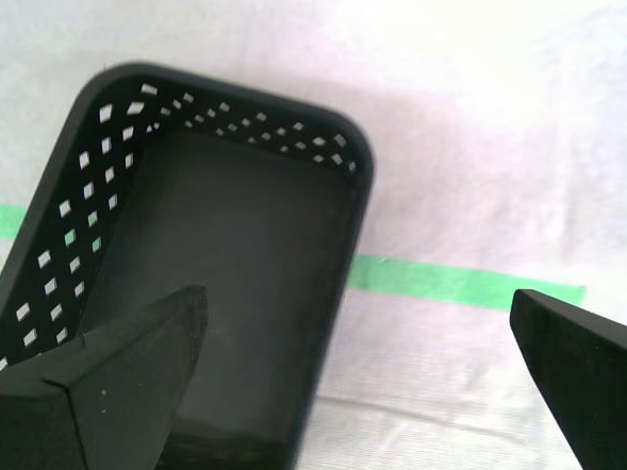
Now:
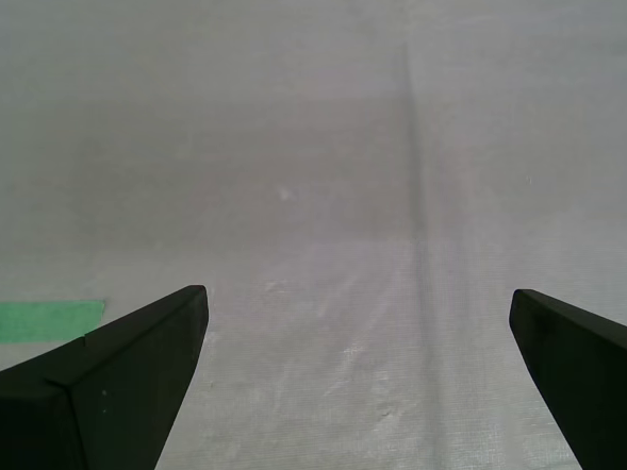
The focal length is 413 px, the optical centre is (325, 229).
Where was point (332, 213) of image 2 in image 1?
out of view
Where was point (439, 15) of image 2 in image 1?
out of view
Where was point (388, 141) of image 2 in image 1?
out of view
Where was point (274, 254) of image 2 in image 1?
out of view
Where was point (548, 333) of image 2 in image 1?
on the gripper
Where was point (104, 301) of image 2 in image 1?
[584, 289]
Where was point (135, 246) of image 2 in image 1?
[612, 244]
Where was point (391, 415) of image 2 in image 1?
out of view
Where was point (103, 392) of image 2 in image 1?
on the gripper
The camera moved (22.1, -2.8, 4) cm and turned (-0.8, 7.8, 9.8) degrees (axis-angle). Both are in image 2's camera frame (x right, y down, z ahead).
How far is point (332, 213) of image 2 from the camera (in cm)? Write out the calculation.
Match in image 1: out of view, so can't triangulate
Depth by eye ≈ 21.7 cm
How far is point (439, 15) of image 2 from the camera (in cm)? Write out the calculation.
Match in image 1: out of view, so can't triangulate
Depth by eye ≈ 24.3 cm
